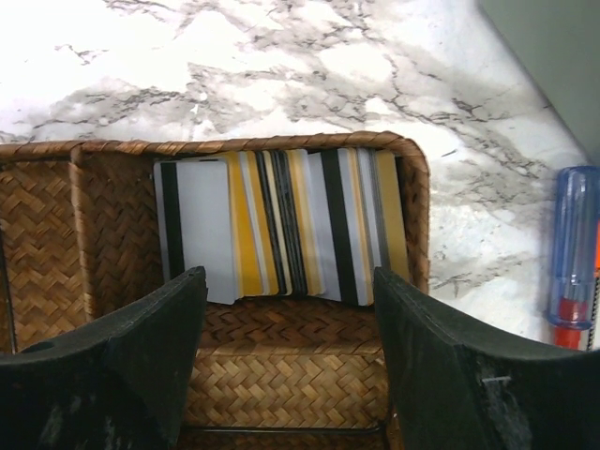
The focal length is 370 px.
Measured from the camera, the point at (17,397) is 2.0 inches away.
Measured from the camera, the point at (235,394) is 9.8 inches away.
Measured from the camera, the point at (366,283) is 7.9 inches away.
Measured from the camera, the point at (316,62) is 8.7 inches away.
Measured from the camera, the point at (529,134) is 8.7 inches away.
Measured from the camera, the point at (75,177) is 6.2 inches away.
